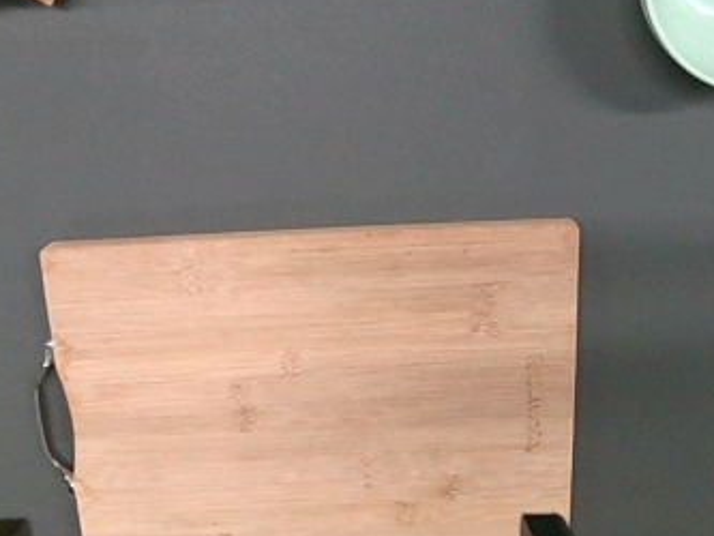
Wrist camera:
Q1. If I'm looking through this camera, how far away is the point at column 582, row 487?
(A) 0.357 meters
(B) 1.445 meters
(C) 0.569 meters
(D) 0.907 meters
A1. C

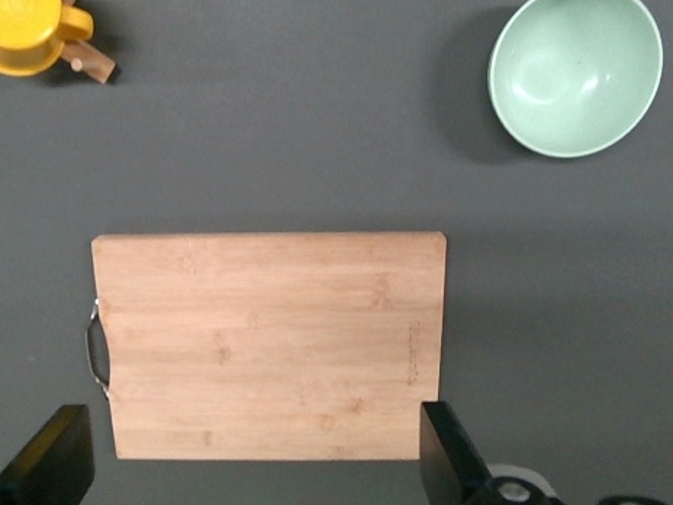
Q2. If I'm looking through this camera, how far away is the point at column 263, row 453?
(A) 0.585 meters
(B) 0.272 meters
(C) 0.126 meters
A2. A

